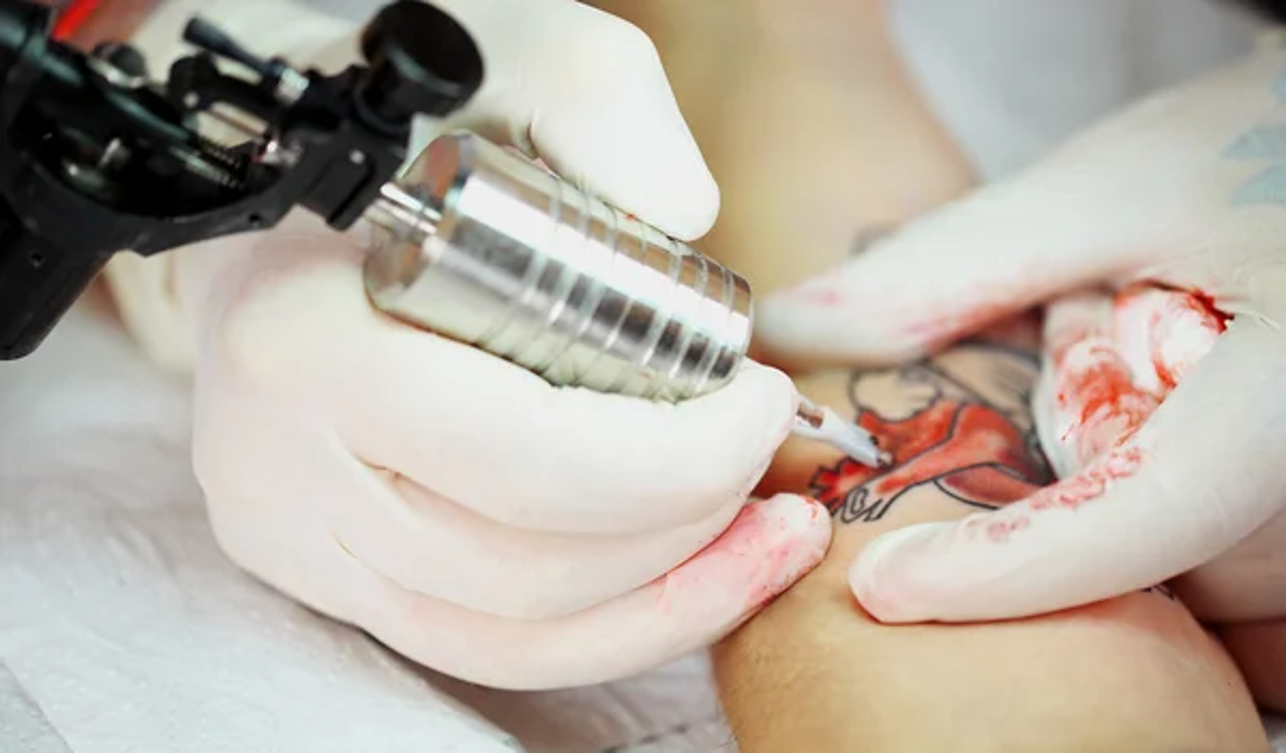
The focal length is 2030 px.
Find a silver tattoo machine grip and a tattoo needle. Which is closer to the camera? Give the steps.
Silver tattoo machine grip: at (562, 284), depth ≈ 23.8 cm
Tattoo needle: at (839, 434), depth ≈ 28.4 cm
Depths: 23.8 < 28.4
Closer: silver tattoo machine grip
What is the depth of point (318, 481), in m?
0.257
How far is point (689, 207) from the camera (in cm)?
26.4
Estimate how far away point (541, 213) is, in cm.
23.7
